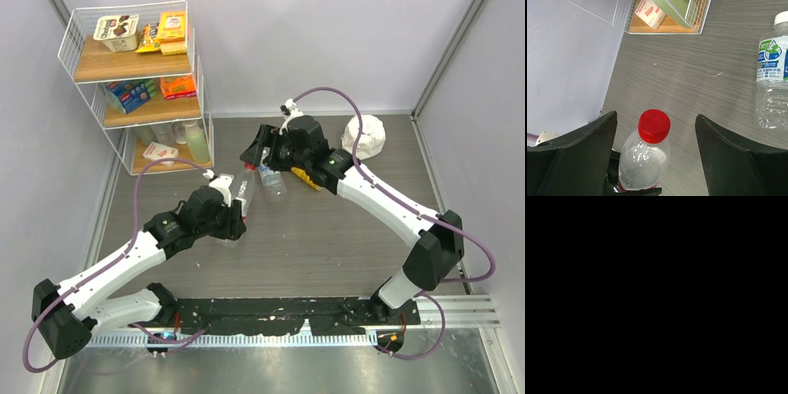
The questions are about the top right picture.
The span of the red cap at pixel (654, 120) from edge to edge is 3.1 centimetres.
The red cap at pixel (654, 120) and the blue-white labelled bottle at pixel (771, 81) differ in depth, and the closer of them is the red cap.
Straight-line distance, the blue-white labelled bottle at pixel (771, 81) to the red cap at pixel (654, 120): 21.5 centimetres.
